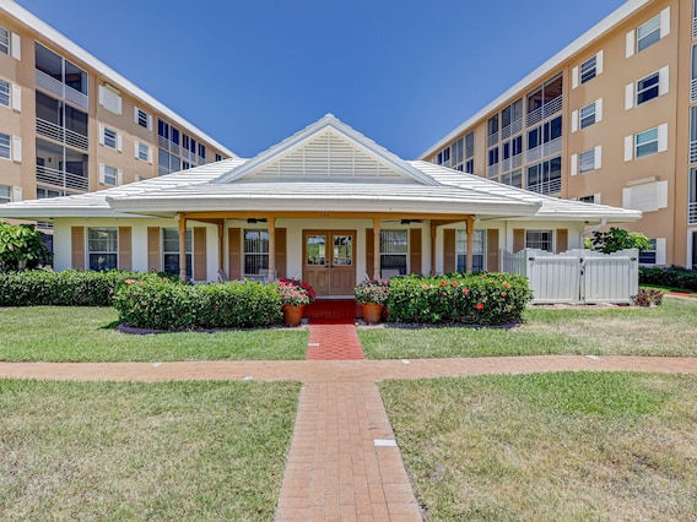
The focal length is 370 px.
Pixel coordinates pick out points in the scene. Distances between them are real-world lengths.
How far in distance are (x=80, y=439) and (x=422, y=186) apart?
406 inches

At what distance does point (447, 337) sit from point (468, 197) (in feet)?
14.4

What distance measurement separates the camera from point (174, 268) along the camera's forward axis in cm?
1359

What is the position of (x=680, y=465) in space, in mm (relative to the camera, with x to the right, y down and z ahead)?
(3022, 1862, 3382)

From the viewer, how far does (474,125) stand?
35647mm

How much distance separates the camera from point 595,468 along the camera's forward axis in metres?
3.31

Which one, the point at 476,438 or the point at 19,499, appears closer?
the point at 19,499

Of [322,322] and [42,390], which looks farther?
[322,322]

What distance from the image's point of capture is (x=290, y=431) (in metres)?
3.90

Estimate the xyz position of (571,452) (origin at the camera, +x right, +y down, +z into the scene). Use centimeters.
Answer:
(214, 185, 356)

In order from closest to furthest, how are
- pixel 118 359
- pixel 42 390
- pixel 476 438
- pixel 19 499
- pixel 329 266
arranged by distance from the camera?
pixel 19 499 < pixel 476 438 < pixel 42 390 < pixel 118 359 < pixel 329 266

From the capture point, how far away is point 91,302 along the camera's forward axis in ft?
37.9

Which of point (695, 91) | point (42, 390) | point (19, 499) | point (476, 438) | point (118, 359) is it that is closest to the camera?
point (19, 499)

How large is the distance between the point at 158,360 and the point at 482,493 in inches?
215

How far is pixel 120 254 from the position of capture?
13.3 m

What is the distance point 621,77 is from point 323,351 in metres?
24.1

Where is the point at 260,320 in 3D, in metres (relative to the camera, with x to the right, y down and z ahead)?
(-2.06, 1.39, 8.54)

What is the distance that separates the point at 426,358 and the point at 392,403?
6.82 ft

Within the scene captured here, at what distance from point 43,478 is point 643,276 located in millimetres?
22670

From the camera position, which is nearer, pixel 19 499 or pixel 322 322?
pixel 19 499

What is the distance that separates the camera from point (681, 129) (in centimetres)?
1775

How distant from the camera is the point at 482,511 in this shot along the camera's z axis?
2759 mm

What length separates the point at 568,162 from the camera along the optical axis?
24714 millimetres
